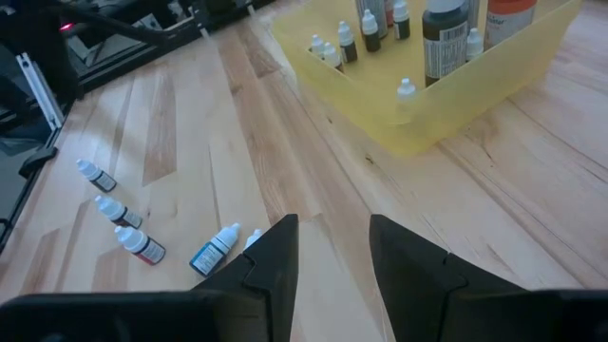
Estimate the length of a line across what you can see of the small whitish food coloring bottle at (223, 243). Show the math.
True size ≈ 4.7 cm
Endpoints: (197, 270), (240, 227)
Size in the image = √((240 - 197)² + (270 - 227)²) = 61 px
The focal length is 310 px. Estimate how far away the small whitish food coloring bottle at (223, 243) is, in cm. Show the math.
Distance from the camera = focal length × true size / size in the image = 310 × 4.7 / 61 = 23.9 cm
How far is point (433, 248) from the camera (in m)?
0.077
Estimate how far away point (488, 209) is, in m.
0.211
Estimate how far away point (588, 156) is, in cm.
21.4
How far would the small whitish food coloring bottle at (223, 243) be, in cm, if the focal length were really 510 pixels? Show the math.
Distance from the camera = focal length × true size / size in the image = 510 × 4.7 / 61 = 39.3 cm
